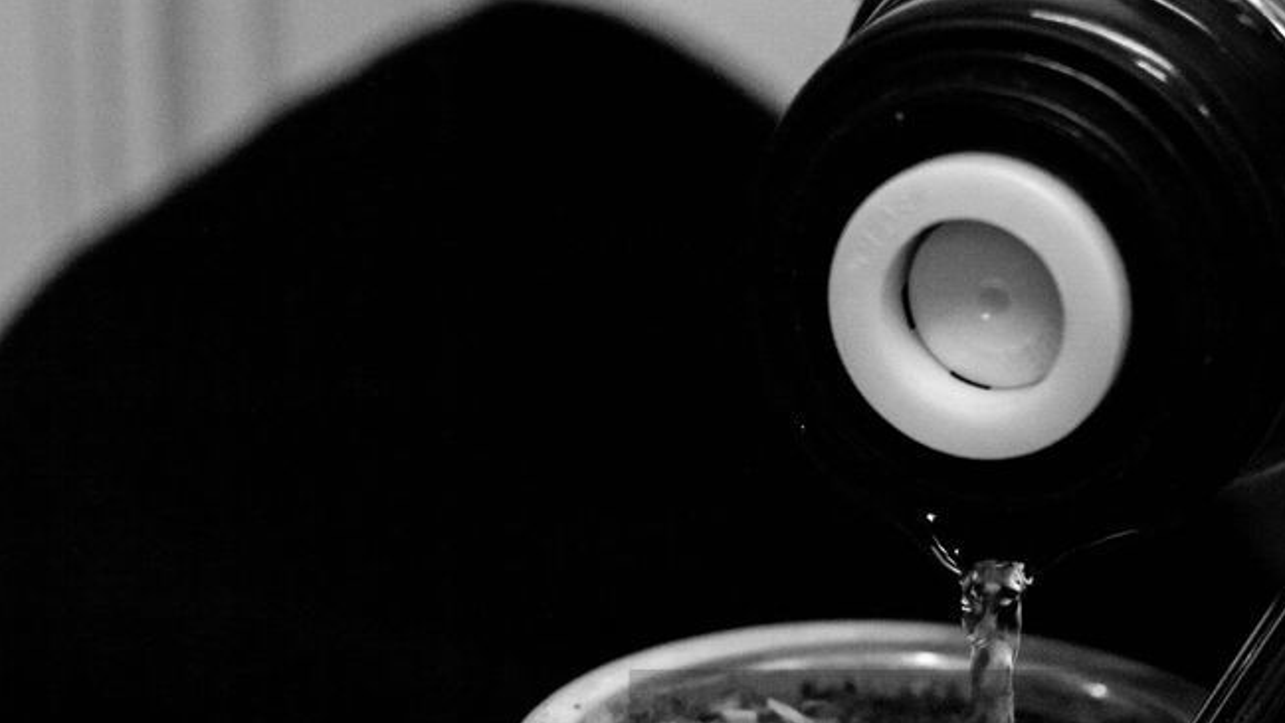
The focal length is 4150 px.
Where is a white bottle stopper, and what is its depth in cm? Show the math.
Position in the image: (979, 304)
Edge pixels: (878, 189), (1080, 420)
Size in pixels = sqrt((1080 - 878)**2 + (420 - 189)**2) = 307 px
Physical size ~ 3.3 cm
Depth = focal length * physical size / size in pixels = 4150 * 3.3 / 307 = 44.6 cm
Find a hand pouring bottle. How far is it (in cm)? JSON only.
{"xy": [1161, 157], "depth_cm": 42.6}
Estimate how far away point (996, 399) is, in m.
0.439
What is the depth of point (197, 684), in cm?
62.0
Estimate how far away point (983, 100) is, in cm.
42.5
